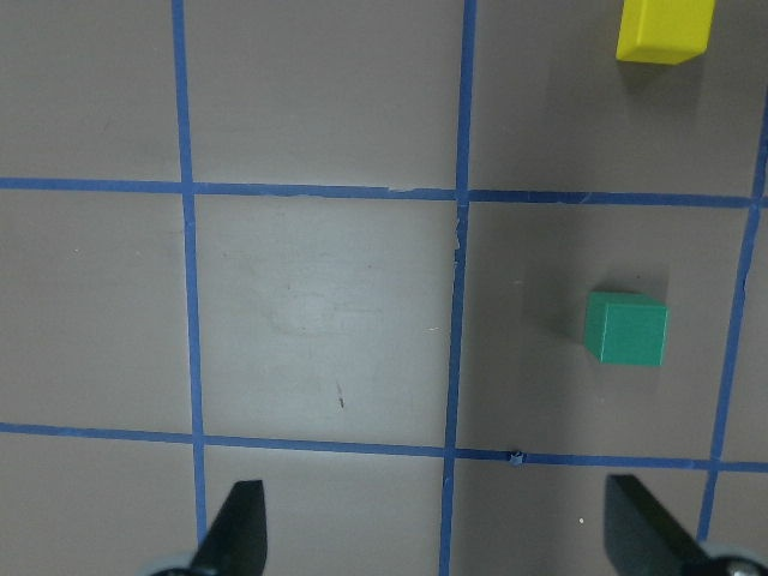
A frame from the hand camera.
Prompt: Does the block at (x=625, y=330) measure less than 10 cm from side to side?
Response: Yes

